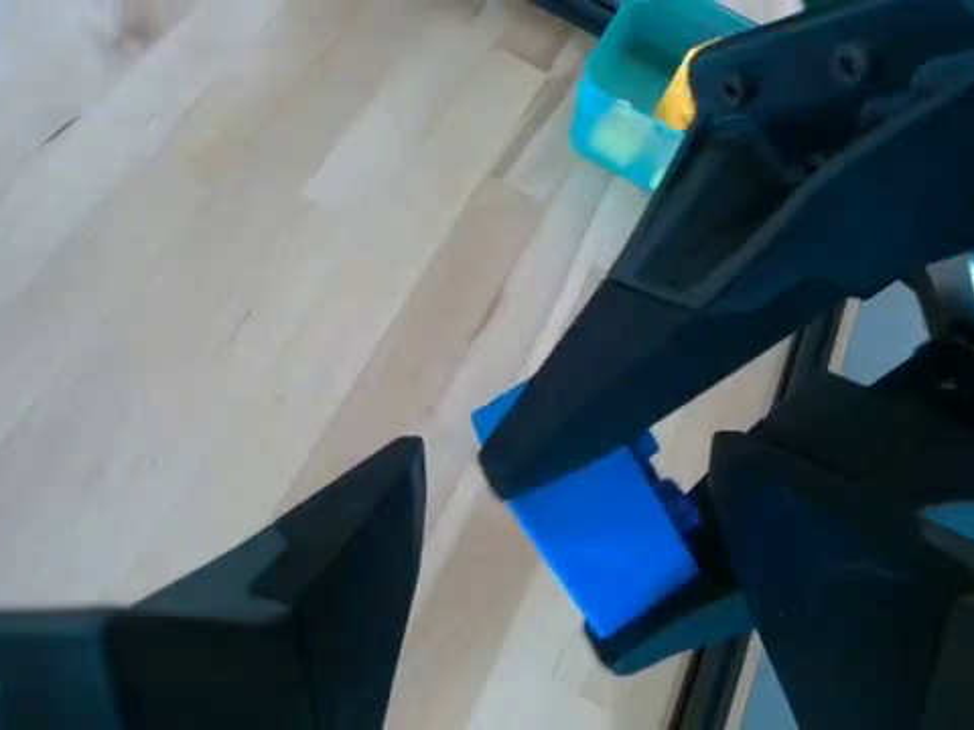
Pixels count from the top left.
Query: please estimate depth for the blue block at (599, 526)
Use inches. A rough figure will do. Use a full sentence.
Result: The distance from the camera to the blue block at (599, 526) is 4 inches.
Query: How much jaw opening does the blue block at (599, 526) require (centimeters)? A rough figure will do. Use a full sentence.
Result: Width-wise, the blue block at (599, 526) comes in at 2 centimeters.
